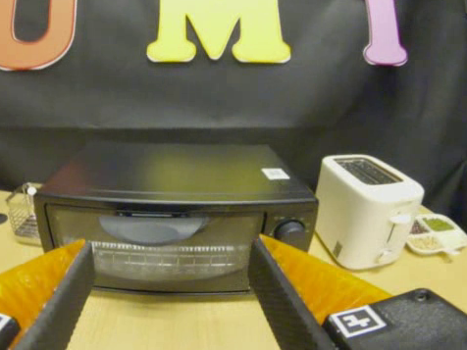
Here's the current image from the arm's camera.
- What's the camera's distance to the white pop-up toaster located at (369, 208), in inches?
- The depth is 17.6 inches.
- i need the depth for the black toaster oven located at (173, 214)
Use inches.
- That's 13.4 inches.
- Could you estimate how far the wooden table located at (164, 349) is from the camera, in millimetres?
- About 337 millimetres.
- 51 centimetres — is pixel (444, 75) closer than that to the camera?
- no
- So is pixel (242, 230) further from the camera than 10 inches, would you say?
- yes
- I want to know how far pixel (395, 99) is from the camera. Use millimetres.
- That's 822 millimetres.
